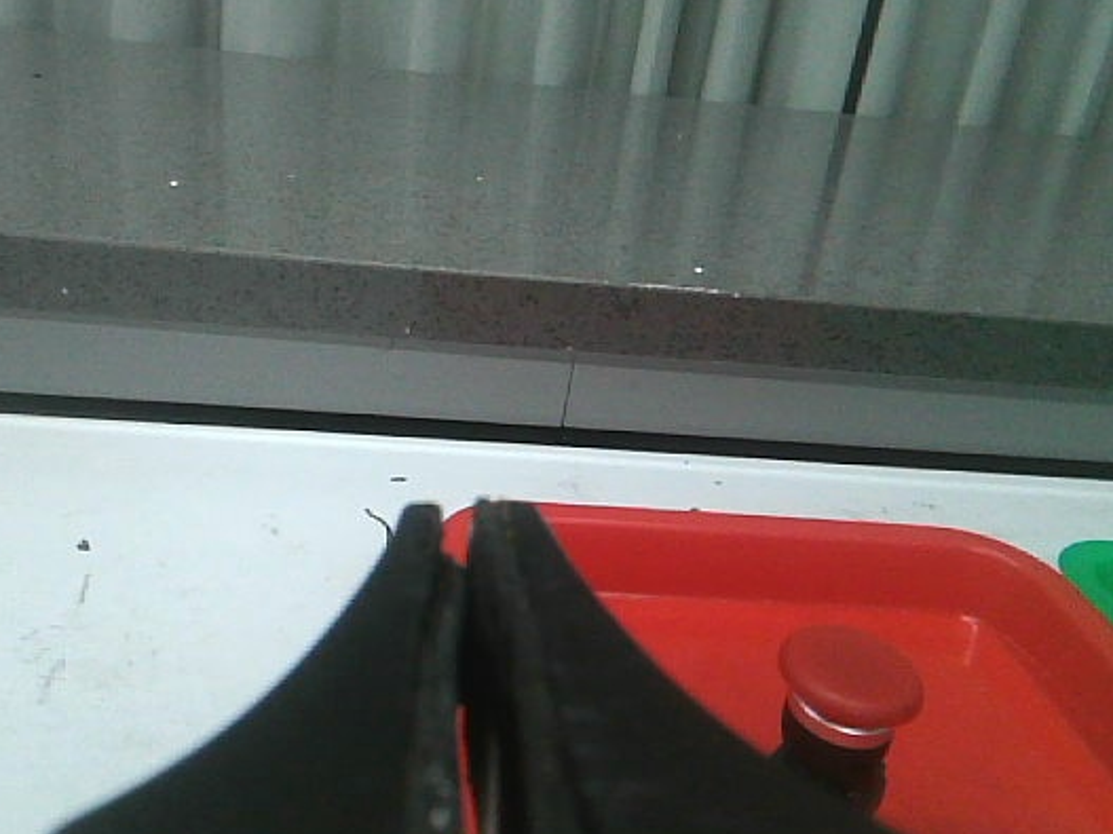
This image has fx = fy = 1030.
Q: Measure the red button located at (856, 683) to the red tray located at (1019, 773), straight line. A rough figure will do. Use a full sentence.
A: The red button located at (856, 683) and the red tray located at (1019, 773) are 0.13 m apart.
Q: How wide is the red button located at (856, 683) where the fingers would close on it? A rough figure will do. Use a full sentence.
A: A grasp on the red button located at (856, 683) requires a jaw opening of about 0.04 m.
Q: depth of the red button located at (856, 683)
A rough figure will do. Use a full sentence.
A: The red button located at (856, 683) appears at a camera distance of 0.28 m.
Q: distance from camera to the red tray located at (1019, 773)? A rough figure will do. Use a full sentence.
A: The distance between the lens and the red tray located at (1019, 773) is 0.36 m.
